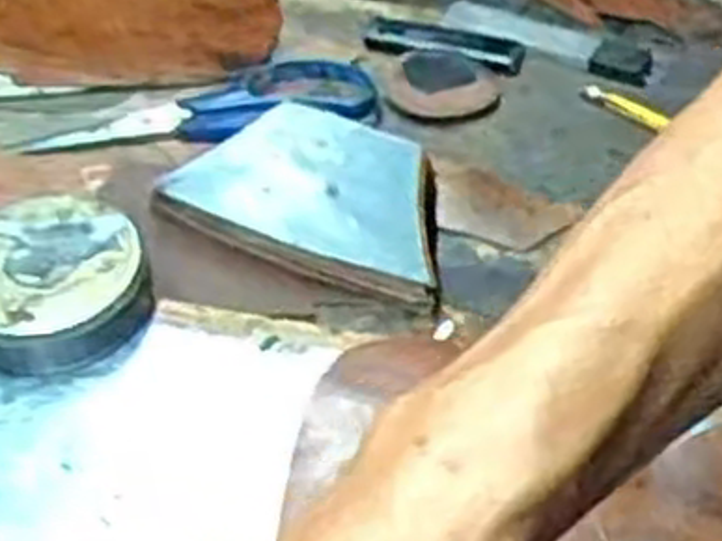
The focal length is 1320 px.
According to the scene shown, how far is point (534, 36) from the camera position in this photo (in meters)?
0.685

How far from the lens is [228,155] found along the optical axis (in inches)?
22.59

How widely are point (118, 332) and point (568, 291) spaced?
241 millimetres

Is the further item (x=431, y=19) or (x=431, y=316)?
(x=431, y=19)

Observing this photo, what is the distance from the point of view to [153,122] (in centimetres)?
63.5

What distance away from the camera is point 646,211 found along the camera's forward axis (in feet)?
1.046

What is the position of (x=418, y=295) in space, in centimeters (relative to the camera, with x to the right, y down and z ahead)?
(2.4, 1.0, 53.6)

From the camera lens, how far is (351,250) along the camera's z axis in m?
0.541

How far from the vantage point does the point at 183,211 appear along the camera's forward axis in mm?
567

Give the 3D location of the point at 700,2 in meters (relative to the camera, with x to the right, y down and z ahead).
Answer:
(0.195, -0.154, 0.750)

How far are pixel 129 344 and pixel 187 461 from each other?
60 millimetres

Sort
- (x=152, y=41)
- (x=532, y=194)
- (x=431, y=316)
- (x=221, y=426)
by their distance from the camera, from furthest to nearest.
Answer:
(x=152, y=41), (x=532, y=194), (x=431, y=316), (x=221, y=426)

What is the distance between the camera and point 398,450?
301 millimetres

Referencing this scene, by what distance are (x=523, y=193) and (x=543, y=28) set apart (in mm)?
136

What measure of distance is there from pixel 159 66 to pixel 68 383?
230 mm

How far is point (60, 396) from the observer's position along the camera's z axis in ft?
1.605

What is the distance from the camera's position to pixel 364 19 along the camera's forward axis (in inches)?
27.60

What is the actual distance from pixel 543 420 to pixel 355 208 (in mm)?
276

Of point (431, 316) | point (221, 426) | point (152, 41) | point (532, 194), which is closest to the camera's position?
point (221, 426)

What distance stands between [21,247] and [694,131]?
0.925 feet

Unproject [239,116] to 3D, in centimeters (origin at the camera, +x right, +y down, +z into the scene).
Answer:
(-5.8, -7.3, 63.1)

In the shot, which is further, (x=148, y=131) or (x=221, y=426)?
(x=148, y=131)

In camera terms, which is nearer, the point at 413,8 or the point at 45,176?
the point at 45,176
